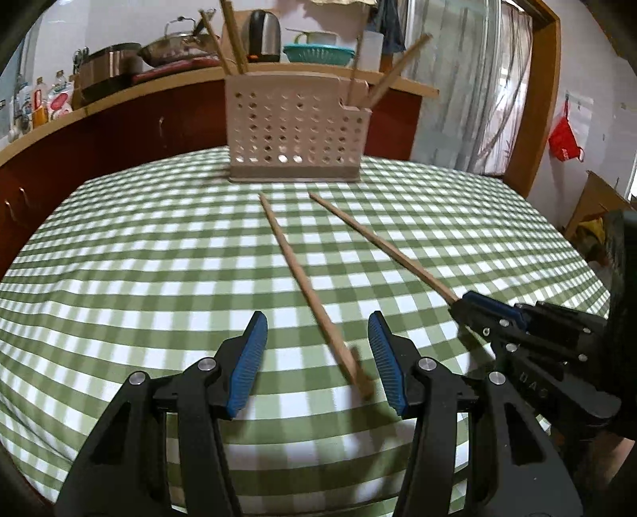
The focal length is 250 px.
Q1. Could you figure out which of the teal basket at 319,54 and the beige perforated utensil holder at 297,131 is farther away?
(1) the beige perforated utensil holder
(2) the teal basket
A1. (2) the teal basket

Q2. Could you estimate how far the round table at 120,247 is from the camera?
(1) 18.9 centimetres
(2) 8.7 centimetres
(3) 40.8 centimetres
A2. (1) 18.9 centimetres

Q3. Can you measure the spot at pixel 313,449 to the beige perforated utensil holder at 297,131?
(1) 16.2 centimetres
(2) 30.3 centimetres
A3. (2) 30.3 centimetres

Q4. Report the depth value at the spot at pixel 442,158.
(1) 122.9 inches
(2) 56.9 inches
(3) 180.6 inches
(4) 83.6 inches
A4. (2) 56.9 inches

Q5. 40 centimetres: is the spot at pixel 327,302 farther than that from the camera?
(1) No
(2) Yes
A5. (1) No

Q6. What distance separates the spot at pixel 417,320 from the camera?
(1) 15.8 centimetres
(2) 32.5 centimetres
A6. (1) 15.8 centimetres

